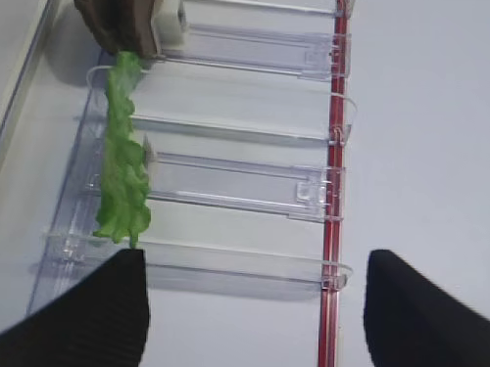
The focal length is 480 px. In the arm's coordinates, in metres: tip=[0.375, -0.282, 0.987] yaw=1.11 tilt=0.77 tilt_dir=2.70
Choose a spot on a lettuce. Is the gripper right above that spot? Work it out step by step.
Lettuce: at (123, 214)
Where the gripper would land: (261, 330)
Gap right in the image ≈ -0.074 m
Gap up in the image ≈ 0.054 m
Image right, in the arm's axes = (cos(yaw), sin(yaw)) = (cos(1.11), sin(1.11)) = (0.445, 0.896)
Image up, in the arm's axes = (-sin(yaw), cos(yaw)) = (-0.896, 0.445)
Move = gap right * image right + gap up * image up = -0.074 * (0.445, 0.896) + 0.054 * (-0.896, 0.445) = (-0.081, -0.042) m
Target = tip + move = (0.375, -0.282) + (-0.081, -0.042) = (0.294, -0.324) m
Distance to move = sqrt((-0.081)^2 + (-0.042)^2) = 0.091 m
Lined up (within 0.02 m)? 0.091 >= 0.02, so no
